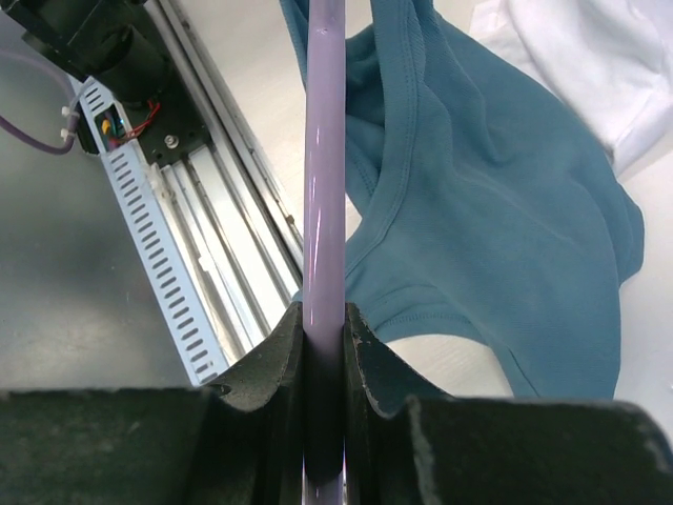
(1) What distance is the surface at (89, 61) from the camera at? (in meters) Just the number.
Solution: 0.336
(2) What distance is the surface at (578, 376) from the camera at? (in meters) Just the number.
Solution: 0.260
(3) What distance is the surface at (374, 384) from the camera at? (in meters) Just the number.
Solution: 0.080
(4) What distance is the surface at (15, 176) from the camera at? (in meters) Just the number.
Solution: 0.462
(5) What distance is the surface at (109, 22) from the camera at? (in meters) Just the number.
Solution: 0.328
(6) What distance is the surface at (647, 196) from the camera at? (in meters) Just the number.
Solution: 0.313
